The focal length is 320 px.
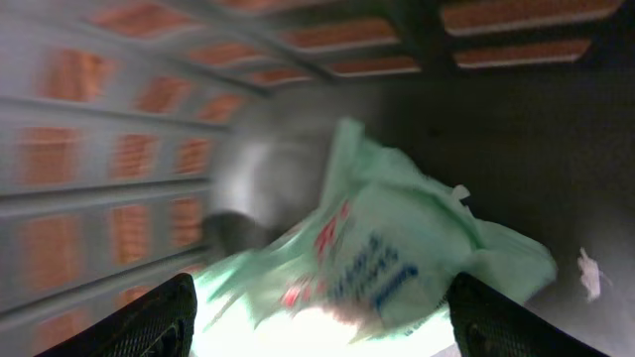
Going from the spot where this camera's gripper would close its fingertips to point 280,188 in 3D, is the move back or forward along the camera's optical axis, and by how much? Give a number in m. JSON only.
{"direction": "forward", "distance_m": 0.041}

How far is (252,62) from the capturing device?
0.093 metres

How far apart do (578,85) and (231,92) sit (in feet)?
0.340

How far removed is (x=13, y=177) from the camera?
0.268 ft

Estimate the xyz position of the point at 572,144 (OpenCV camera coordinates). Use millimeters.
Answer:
(71, -10, 89)

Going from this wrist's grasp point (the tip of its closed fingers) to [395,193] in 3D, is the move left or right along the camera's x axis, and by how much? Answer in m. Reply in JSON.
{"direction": "right", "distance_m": 0.023}

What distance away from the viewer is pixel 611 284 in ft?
0.295

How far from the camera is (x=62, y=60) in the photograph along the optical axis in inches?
2.89

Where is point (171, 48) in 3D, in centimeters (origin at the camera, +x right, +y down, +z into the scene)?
(-3.8, -3.3, 8.1)

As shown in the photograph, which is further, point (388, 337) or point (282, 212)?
point (282, 212)

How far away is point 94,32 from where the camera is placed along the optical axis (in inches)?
2.71

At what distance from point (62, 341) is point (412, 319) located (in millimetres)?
105

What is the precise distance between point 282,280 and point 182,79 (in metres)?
0.071

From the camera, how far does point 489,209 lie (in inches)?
3.98

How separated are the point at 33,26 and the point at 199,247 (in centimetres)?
9.5

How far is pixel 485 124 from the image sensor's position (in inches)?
3.85

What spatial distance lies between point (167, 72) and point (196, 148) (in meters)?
0.038

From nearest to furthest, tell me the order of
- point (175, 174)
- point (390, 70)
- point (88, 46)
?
1. point (88, 46)
2. point (390, 70)
3. point (175, 174)

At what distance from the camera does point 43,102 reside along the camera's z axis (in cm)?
7.9

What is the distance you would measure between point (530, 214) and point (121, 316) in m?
0.112

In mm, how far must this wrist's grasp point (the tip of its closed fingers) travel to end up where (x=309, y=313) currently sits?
8

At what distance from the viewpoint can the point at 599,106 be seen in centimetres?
8.5

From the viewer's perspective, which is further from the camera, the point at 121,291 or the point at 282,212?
the point at 282,212

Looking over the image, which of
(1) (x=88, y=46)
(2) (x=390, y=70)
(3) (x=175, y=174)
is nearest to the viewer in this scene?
(1) (x=88, y=46)

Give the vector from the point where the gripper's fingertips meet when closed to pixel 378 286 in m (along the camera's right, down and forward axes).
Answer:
(0.018, -0.004, -0.005)

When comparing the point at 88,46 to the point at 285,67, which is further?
the point at 285,67

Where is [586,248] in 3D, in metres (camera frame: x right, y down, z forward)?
(0.077, 0.020, 0.091)
